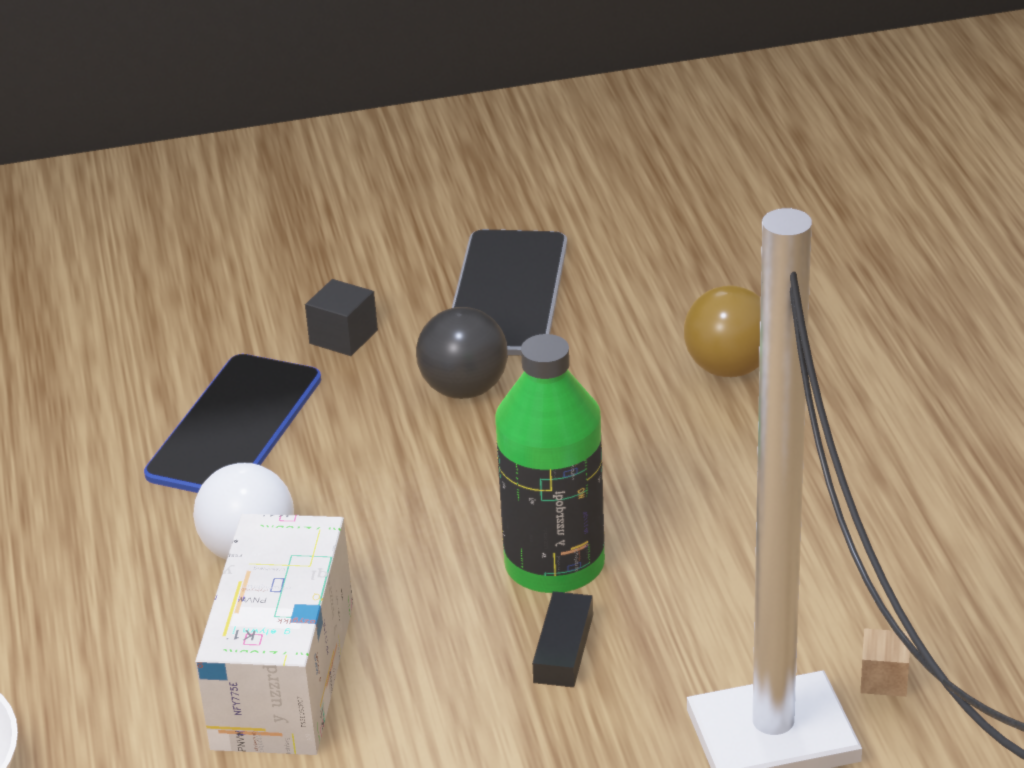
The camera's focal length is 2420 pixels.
Can you tell how far the block at (341,317) is from the camera?
The block at (341,317) sits about 1.79 meters away.
How far off is the surface at (134,657) from whoever took this picture?
I'd estimate 1.56 meters.
How much is the distance from the ball at (235,501) to the block at (341,317)?
It's about 0.25 meters.
Which is at less depth: the ball at (235,501) or the surface at (918,245)?
The nearer one is the ball at (235,501).
Between the surface at (604,404) and the box at (276,634), which is further from where the shot was taken?
Farther: the surface at (604,404)
The surface at (793,565) is how far from the camera?
About 1.38 meters from the camera.
Is the surface at (573,595) in excess of 0.7 meters from the lens?
yes
